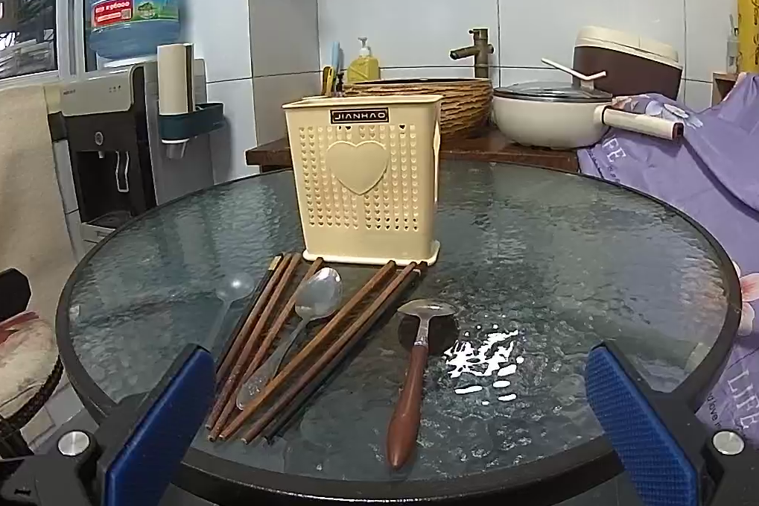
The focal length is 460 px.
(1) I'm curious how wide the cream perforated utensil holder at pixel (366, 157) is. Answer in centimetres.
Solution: About 13.5 centimetres
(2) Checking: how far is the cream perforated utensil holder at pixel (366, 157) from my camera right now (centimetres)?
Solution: About 40.9 centimetres
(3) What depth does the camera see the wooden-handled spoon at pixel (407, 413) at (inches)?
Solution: About 9.0 inches
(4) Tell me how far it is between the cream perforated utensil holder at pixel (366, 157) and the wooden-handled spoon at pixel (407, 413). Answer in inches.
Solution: About 9.5 inches
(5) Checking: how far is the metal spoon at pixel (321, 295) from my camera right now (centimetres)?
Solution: About 35.6 centimetres
